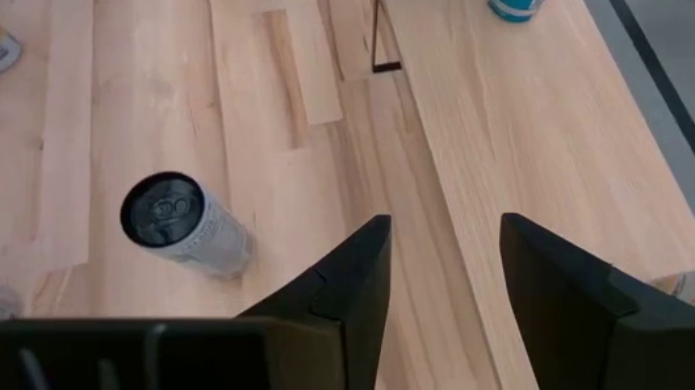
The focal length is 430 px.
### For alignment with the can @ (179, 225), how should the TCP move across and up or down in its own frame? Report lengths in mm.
169mm left / 89mm down

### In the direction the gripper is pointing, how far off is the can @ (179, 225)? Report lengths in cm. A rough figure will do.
16cm

